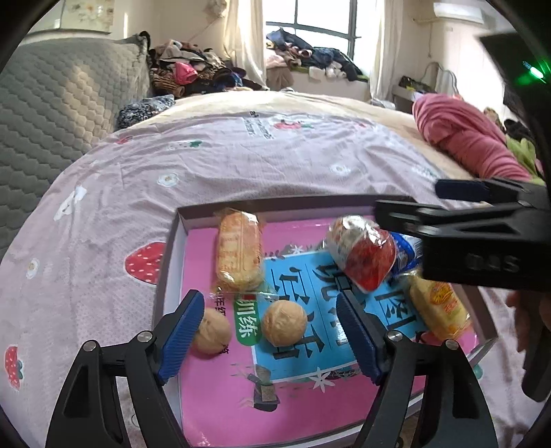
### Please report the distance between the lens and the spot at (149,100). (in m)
0.832

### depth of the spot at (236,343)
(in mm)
147

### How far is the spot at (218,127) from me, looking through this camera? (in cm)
47.1

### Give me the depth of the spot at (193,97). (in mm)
1050

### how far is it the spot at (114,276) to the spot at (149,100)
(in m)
1.128

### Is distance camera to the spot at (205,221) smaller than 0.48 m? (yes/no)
yes

